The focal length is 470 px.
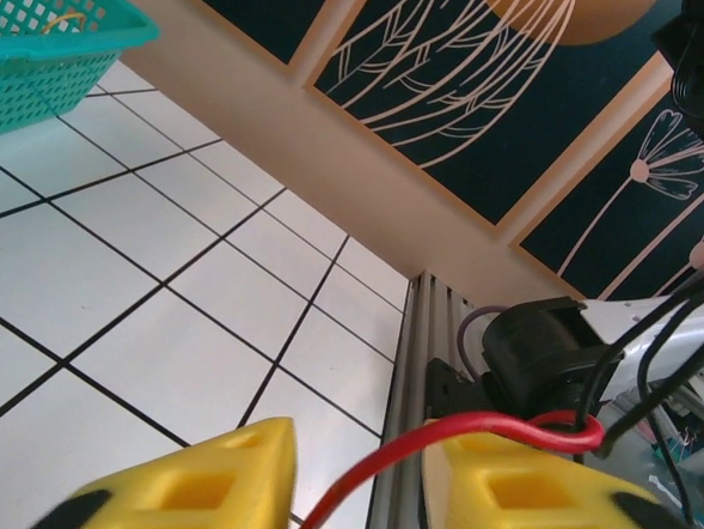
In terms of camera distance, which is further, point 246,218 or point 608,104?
point 608,104

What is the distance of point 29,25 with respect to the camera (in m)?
0.411

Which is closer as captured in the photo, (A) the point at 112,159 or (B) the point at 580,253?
(A) the point at 112,159

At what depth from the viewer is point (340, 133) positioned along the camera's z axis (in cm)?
63.3

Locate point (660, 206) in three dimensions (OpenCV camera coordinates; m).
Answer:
(0.397, -0.075, 0.603)

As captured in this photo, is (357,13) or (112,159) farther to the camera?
(357,13)

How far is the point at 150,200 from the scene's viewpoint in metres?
0.406

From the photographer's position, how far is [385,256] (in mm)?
687

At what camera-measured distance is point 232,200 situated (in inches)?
19.42

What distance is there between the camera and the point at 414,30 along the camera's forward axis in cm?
57.6

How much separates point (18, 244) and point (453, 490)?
1.036 feet

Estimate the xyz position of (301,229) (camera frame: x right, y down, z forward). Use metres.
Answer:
(-0.057, -0.040, 0.544)

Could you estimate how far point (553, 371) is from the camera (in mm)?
312

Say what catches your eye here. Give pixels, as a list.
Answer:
- red wire [473, 425]

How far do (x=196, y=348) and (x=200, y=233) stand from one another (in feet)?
0.435

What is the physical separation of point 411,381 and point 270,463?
0.385 meters

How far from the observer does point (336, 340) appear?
421 mm

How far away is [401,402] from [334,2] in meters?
0.476
